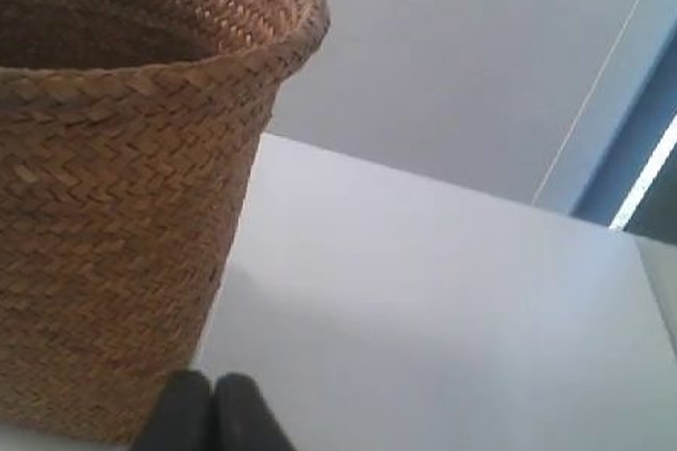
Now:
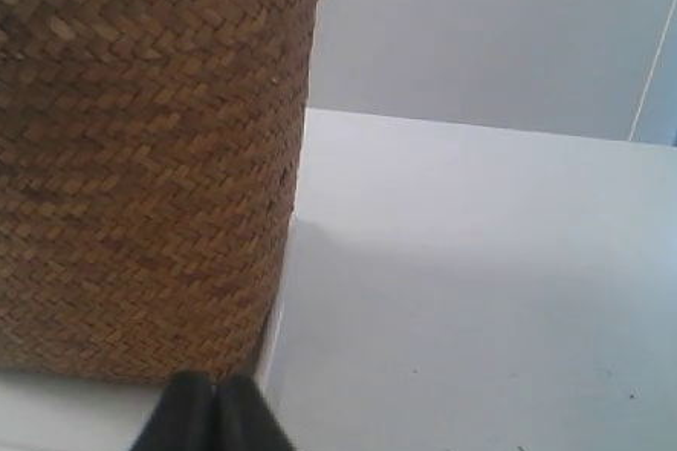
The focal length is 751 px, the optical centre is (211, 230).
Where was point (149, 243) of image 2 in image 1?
[82, 336]
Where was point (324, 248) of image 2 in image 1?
[242, 298]
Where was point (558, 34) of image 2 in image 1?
[487, 85]
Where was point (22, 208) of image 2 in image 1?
out of view
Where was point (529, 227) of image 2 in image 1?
[425, 295]
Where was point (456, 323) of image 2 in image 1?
[346, 393]
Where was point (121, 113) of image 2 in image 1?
[71, 238]
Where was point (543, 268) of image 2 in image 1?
[429, 342]
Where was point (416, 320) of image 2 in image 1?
[312, 386]
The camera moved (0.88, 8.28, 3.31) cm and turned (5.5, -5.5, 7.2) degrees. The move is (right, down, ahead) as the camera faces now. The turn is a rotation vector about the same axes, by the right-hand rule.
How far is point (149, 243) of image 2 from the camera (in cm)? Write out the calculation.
Match in image 1: (82, 336)
Lens distortion: small
Corrected for the turn = (82, 336) rotated by (-5.5, 5.5, -7.2) degrees = (172, 420)
Shift in y = 420 - 243 = 177 px
Pixels from centre = 420 - 230 = 190 px
Depth = (focal length × move down - pixels from centre × move ahead) / shift = (751 × 8.28 - 190 × 3.31) / 177 = (6218.28 - 628.9) / 177 = 5589.38 / 177 = 31.6 cm
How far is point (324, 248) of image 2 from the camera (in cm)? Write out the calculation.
Match in image 1: (242, 298)
Lens distortion: small
Corrected for the turn = (242, 298) rotated by (-5.5, 5.5, -7.2) degrees = (329, 363)
Shift in y = 363 - 248 = 115 px
Pixels from centre = 363 - 230 = 133 px
Depth = (focal length × move down - pixels from centre × move ahead) / shift = (751 × 8.28 - 133 × 3.31) / 115 = (6218.28 - 440.23) / 115 = 5778.05 / 115 = 50.2 cm
